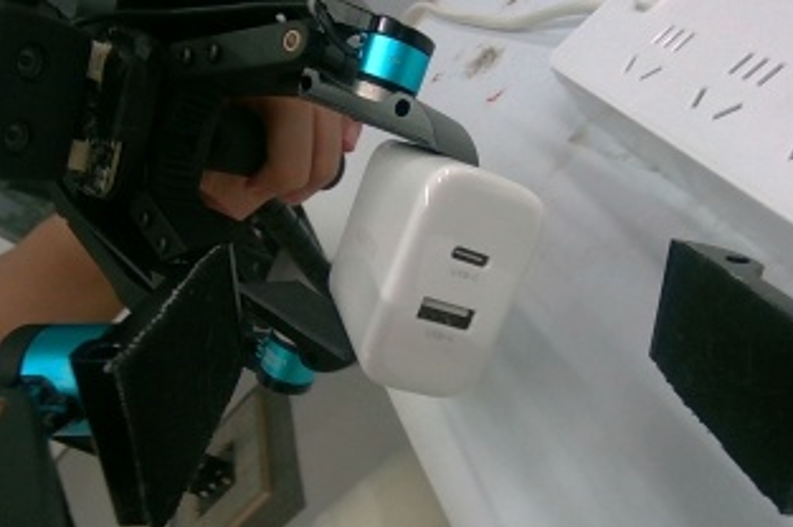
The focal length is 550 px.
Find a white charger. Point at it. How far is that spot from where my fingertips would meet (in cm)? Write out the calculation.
Where the fingertips would meet: pixel (448, 335), depth ≈ 11.2 cm
White charger: pixel (439, 234), depth ≈ 10.5 cm
Ahead = object depth - fingertip depth = 10.5 - 11.2 = -0.7 cm
Right of the fingertips ≈ -0.2 cm
Down from the fingertips ≈ -2.0 cm
Total distance = √(ahead² + right² + down²) = √((-0.7)² + (-0.2)² + (-2.0)²) = 2.1 cm
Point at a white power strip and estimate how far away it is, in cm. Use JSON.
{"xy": [779, 92], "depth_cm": 15.0}
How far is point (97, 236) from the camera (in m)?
0.157
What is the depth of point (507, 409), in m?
0.197
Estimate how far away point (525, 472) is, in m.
0.178
